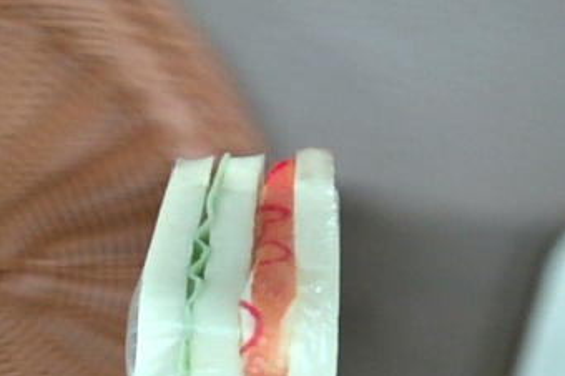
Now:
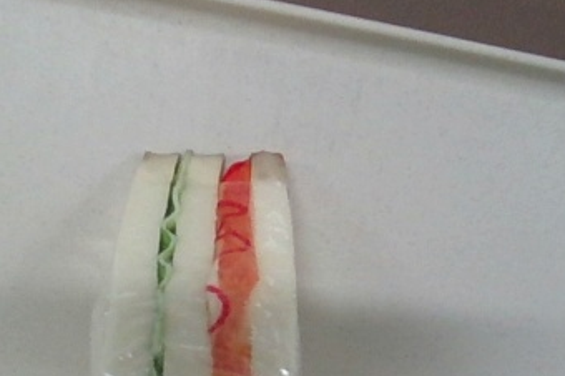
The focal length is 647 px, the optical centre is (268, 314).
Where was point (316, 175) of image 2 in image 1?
out of view
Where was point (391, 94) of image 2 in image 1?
out of view
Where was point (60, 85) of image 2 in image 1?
out of view
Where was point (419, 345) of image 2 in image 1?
out of view
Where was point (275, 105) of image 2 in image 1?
out of view
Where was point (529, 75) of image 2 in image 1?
out of view
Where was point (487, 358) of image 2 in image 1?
out of view
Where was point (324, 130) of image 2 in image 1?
out of view
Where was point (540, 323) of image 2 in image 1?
out of view
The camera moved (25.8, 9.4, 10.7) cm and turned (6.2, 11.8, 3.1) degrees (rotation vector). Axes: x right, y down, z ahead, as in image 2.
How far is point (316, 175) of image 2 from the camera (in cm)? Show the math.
In image 1: out of view, so can't triangulate
Estimated depth ≈ 22.0 cm
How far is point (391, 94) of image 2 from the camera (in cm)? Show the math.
In image 1: out of view, so can't triangulate
Estimated depth ≈ 21.8 cm
